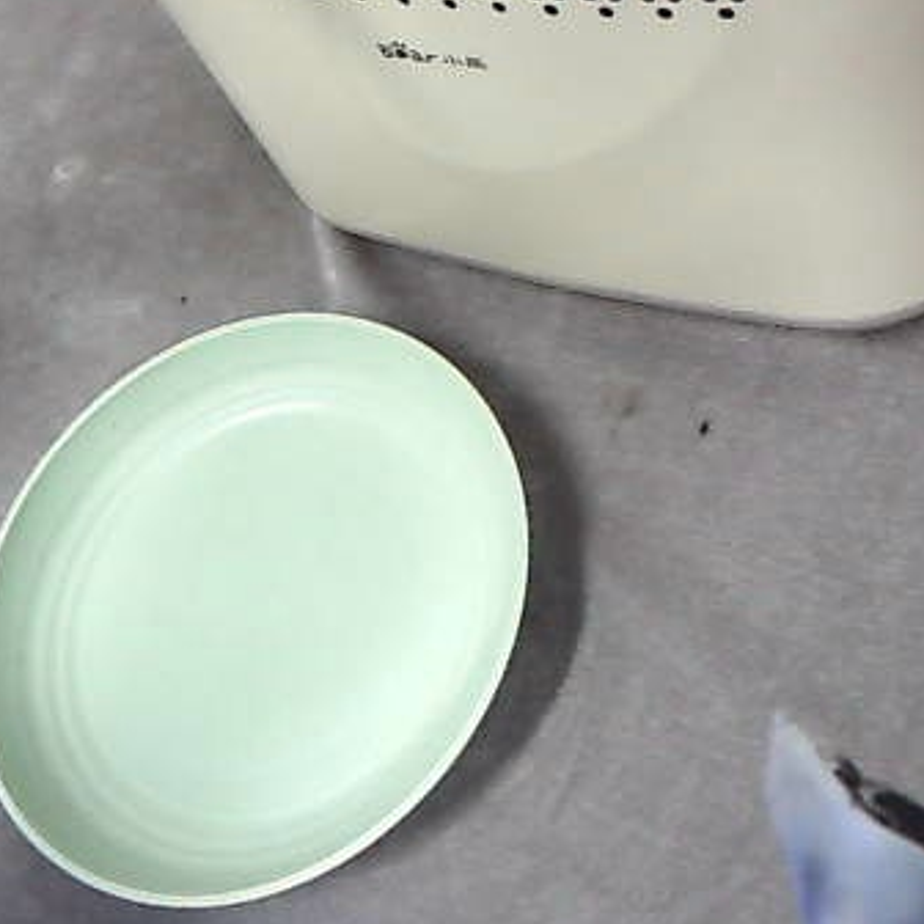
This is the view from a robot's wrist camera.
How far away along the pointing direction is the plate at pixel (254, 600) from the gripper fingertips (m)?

0.259

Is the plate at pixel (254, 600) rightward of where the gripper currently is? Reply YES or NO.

NO.

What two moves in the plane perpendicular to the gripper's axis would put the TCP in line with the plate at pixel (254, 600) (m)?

0.034 left, 0.096 down

